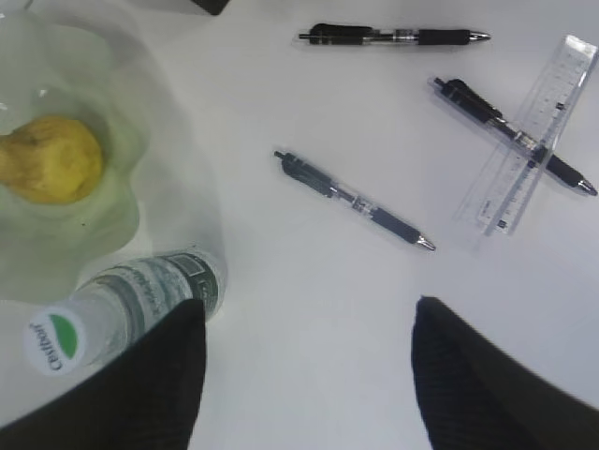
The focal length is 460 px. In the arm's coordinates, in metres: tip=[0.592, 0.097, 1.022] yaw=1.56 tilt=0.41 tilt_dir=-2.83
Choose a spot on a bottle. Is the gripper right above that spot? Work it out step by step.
Bottle: at (90, 327)
Going straight down, the gripper lands at: (346, 256)
Error right in the picture: about -0.106 m
Error up in the picture: about -0.019 m
Picture right, in the arm's axes = (cos(yaw), sin(yaw)) = (cos(1.56), sin(1.56)) = (0.011, 1.000)
Picture up, in the arm's axes = (-sin(yaw), cos(yaw)) = (-1.000, 0.011)
Move = error right * picture right + error up * picture up = -0.106 * (0.011, 1.000) + (-0.019) * (-1.000, 0.011) = (0.018, -0.106) m
New position = tip + move = (0.592, 0.097) + (0.018, -0.106) = (0.610, -0.009) m
Length of the move = sqrt(0.018^2 + (-0.106)^2) = 0.108 m
Lined up (within 0.02 m)? 0.108 >= 0.02, so no
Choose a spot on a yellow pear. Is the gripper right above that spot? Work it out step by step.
Yellow pear: at (51, 157)
Going straight down, the gripper lands at: (346, 256)
Error right in the picture: about -0.209 m
Error up in the picture: about 0.073 m
Picture right, in the arm's axes = (cos(yaw), sin(yaw)) = (cos(1.56), sin(1.56)) = (0.011, 1.000)
Picture up, in the arm's axes = (-sin(yaw), cos(yaw)) = (-1.000, 0.011)
Move = error right * picture right + error up * picture up = -0.209 * (0.011, 1.000) + 0.073 * (-1.000, 0.011) = (-0.075, -0.208) m
New position = tip + move = (0.592, 0.097) + (-0.075, -0.208) = (0.517, -0.111) m
Length of the move = sqrt((-0.075)^2 + (-0.208)^2) = 0.221 m
Lined up (within 0.02 m)? 0.221 >= 0.02, so no
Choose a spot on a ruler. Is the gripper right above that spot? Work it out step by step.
Ruler: at (498, 199)
Going straight down, the gripper lands at: (346, 256)
Error right in the picture: about 0.115 m
Error up in the picture: about 0.046 m
Picture right, in the arm's axes = (cos(yaw), sin(yaw)) = (cos(1.56), sin(1.56)) = (0.011, 1.000)
Picture up, in the arm's axes = (-sin(yaw), cos(yaw)) = (-1.000, 0.011)
Move = error right * picture right + error up * picture up = 0.115 * (0.011, 1.000) + 0.046 * (-1.000, 0.011) = (-0.045, 0.116) m
New position = tip + move = (0.592, 0.097) + (-0.045, 0.116) = (0.547, 0.213) m
Length of the move = sqrt((-0.045)^2 + 0.116^2) = 0.124 m
Lined up (within 0.02 m)? 0.124 >= 0.02, so no
